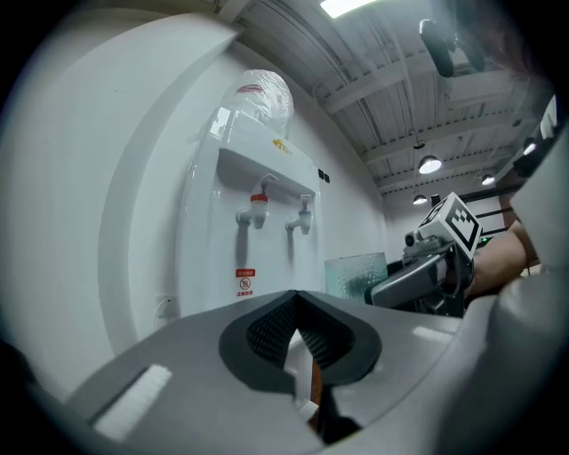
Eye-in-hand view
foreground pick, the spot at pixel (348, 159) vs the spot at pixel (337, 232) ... The spot at pixel (337, 232).
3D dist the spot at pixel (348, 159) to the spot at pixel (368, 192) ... 1.3 m.
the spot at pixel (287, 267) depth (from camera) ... 0.3 m.
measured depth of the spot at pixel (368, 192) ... 3.0 m.
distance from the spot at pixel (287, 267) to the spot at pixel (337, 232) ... 1.3 m.
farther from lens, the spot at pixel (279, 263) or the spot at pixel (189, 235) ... The spot at pixel (279, 263).
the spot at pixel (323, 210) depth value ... 1.3 m.
